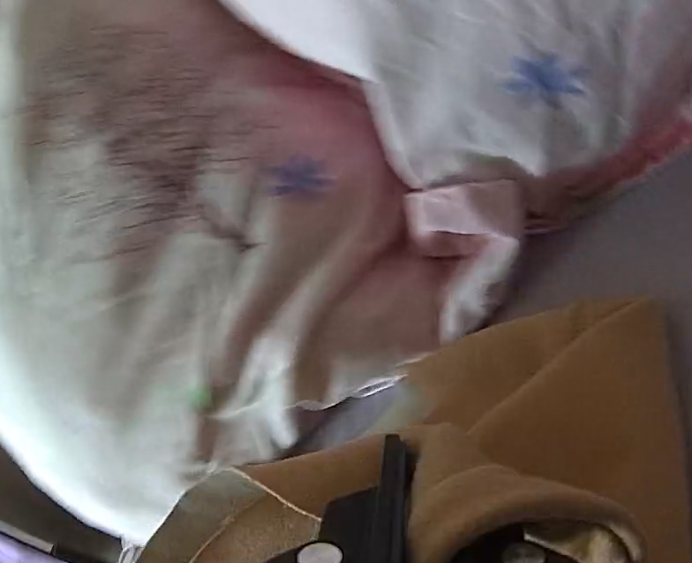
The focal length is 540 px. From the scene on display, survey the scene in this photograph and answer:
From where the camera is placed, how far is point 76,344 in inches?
11.50

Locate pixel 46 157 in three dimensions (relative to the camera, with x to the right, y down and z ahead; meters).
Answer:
(-0.148, -0.063, 0.233)

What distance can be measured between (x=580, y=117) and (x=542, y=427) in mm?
121

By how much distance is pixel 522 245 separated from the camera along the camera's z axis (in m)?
0.221

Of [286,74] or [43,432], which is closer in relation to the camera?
[286,74]

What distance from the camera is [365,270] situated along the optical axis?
0.259 m

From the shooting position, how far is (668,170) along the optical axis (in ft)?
0.616

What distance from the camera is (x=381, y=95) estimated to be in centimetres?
20.3

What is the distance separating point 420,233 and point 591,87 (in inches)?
4.08

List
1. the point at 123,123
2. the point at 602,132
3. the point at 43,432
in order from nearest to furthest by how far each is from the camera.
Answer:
the point at 602,132, the point at 123,123, the point at 43,432

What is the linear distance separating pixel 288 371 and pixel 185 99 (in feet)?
0.470

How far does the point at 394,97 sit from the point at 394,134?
0.069 feet

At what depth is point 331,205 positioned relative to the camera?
0.821ft

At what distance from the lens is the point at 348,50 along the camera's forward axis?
0.626ft

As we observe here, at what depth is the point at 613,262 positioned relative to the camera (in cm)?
19.4

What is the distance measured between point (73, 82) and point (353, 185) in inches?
5.64

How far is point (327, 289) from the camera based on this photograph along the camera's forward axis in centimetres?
25.7

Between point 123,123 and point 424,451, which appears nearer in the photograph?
point 424,451

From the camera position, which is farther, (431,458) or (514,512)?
(431,458)

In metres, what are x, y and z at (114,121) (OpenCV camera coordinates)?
(-0.107, -0.074, 0.225)

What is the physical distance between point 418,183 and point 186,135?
10.6 centimetres

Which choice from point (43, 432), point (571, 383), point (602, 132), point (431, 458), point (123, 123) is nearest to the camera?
point (431, 458)

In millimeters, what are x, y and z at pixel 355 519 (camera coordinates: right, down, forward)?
(1, 42, 90)
